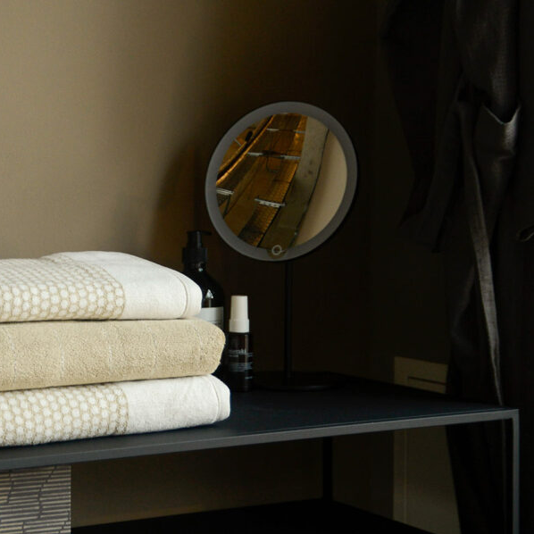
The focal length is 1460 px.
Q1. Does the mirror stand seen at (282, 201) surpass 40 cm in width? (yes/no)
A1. no

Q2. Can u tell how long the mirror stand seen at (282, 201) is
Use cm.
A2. ~36 cm

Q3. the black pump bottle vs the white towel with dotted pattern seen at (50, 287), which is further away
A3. the black pump bottle

